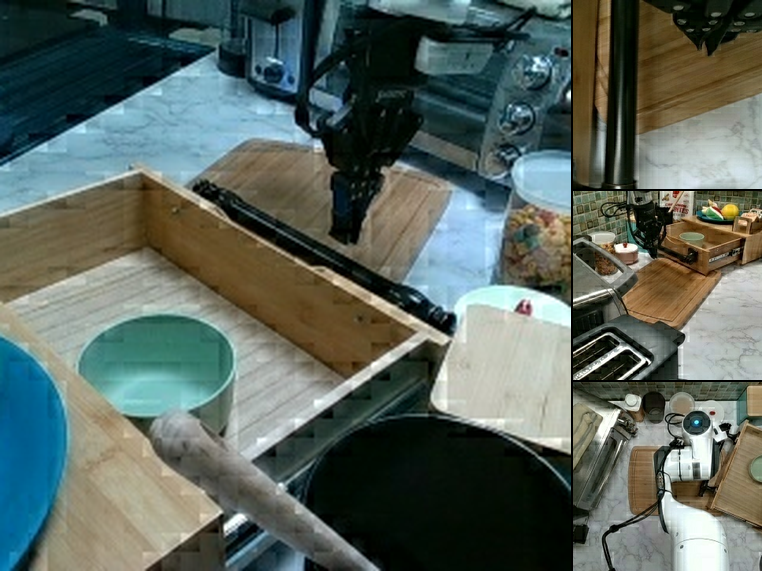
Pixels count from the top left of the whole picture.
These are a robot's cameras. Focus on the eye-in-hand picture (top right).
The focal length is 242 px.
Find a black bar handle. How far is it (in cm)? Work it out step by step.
Pixel: (622, 97)
Opposite edges: (608, 94), (636, 95)
Size in the image = sqrt((636 - 608)**2 + (95 - 94)**2) = 28 px
Real size ~ 2.0 cm
Depth = focal length * real size / size in the image = 242 * 2.0 / 28 = 17.3 cm
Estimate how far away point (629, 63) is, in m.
0.177
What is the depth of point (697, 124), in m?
0.246
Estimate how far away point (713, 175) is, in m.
0.240
